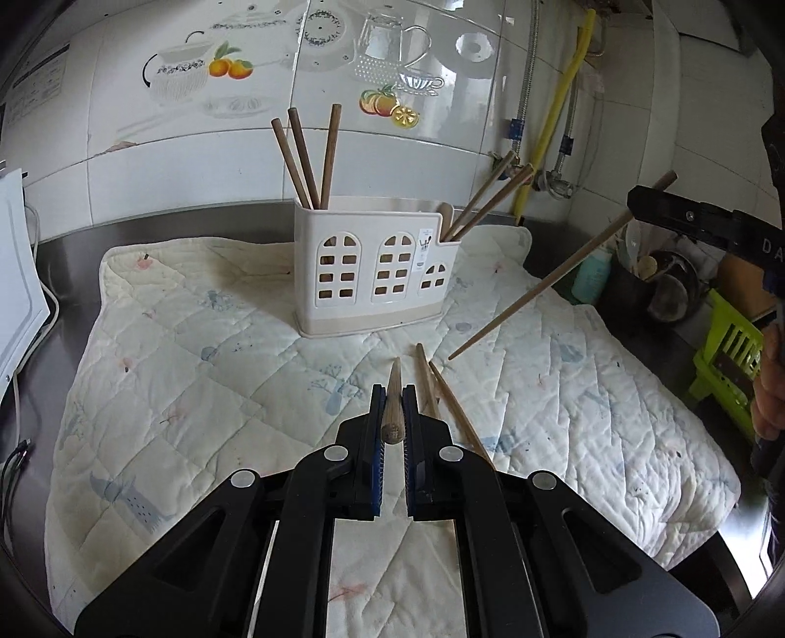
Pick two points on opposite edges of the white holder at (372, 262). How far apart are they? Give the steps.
Physical size ~ 15.5 cm
Edge pixels: (377, 198), (377, 329)
Size in pixels = 329 - 198 = 131 px
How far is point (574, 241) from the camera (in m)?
0.631
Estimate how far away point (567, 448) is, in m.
0.238
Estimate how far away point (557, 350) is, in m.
0.374
